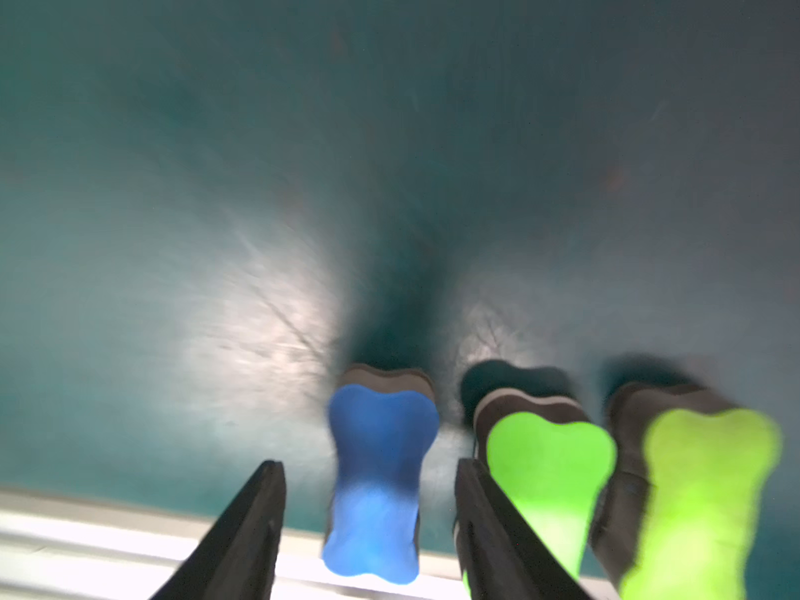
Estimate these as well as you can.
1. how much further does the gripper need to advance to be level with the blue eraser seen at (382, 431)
0.019 meters
